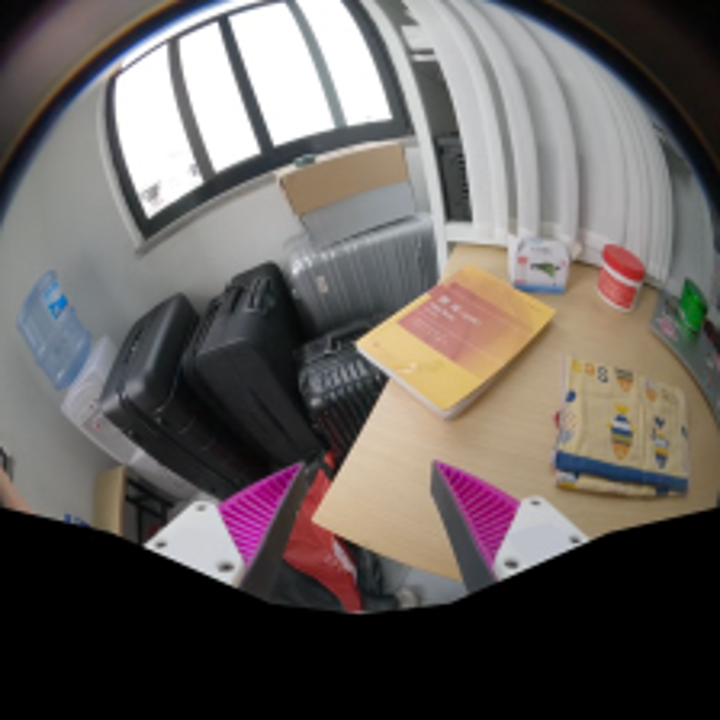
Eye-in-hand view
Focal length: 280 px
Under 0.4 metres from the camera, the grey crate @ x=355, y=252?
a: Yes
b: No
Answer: b
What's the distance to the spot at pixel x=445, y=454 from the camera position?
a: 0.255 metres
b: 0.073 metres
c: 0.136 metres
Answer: a
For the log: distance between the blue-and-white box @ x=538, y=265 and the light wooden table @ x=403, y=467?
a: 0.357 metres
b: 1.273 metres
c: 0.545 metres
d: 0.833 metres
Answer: a
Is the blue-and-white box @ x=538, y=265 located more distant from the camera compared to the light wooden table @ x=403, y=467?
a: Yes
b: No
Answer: a
